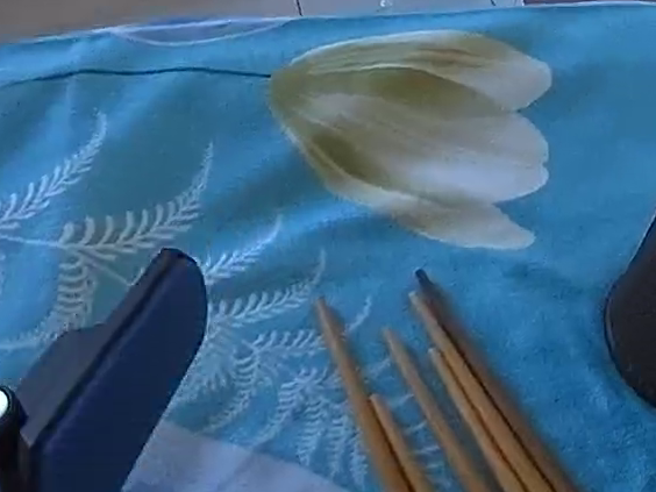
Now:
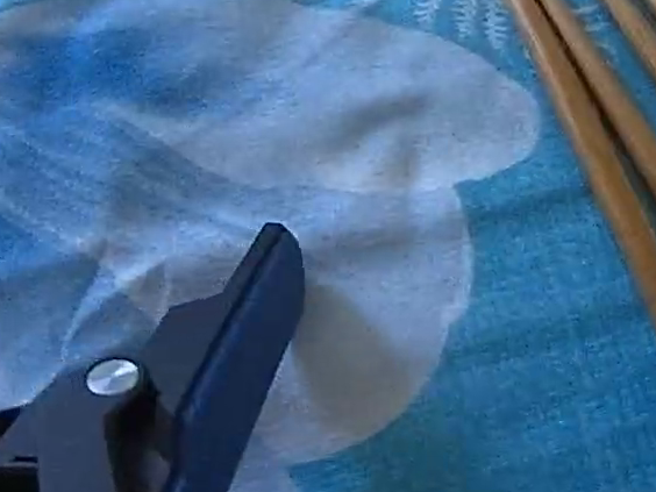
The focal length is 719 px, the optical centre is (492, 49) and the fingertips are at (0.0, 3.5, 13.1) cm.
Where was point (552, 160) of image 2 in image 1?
out of view
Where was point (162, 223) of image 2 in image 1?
out of view
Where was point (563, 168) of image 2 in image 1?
out of view
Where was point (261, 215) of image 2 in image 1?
out of view
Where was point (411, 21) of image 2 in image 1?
[294, 459]
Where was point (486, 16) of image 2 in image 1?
[351, 456]
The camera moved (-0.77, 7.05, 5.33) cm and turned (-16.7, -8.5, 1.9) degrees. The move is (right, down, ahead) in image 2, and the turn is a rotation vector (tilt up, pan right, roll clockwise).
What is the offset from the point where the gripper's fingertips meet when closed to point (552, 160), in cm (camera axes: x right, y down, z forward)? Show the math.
Same point in image 1: out of view, so can't triangulate
Depth by eye ~ 14.2 cm
Right of the camera = (x - centre x) * depth / focal length = (552 - 492) * 14.2 / 719 = 1.2 cm
Down from the camera = (y - centre y) * depth / focal length = (160 - 49) * 14.2 / 719 = 2.2 cm
From the fingertips = (right, down, depth) - fingertips = (1.2, 2.2, 14.2) - (0.0, 3.5, 13.1) = (1.2, -1.3, 1.1) cm
Between the fingers? maybe
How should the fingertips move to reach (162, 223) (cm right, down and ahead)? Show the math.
Same point in image 1: out of view, so can't triangulate
Depth by eye ~ 12.3 cm
Right of the camera ~ -6.3 cm
Down from the camera ~ 3.3 cm
From the fingertips = (right, down, depth) - fingertips = (-6.3, 3.3, 12.3) - (0.0, 3.5, 13.1) = (-6.3, -0.2, -0.8) cm
Between the fingers? no
